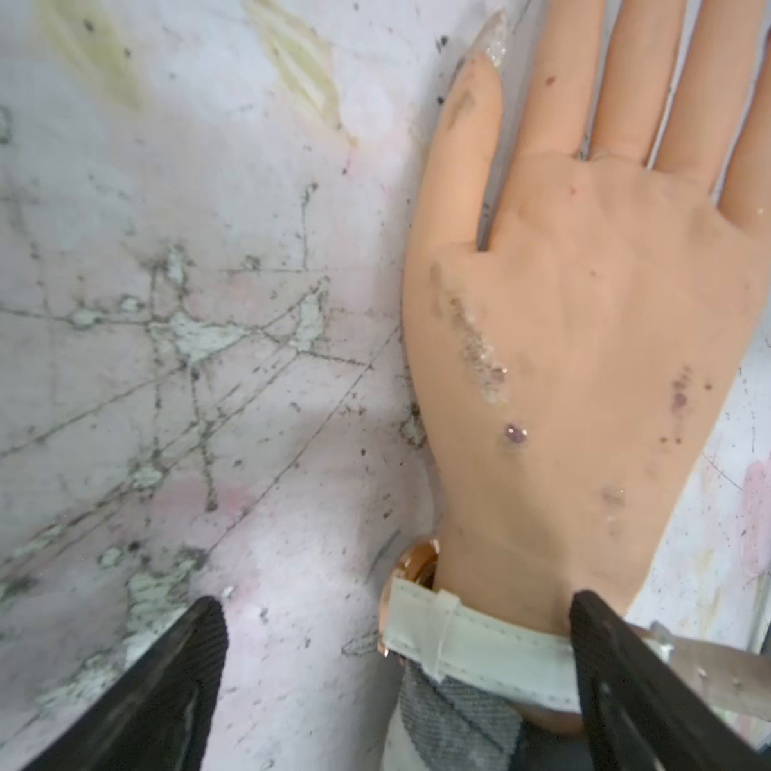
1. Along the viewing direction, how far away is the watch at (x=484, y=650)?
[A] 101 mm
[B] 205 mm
A
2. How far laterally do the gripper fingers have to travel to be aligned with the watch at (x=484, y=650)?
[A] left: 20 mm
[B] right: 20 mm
B
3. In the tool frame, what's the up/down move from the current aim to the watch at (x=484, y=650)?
Down: 11 mm.
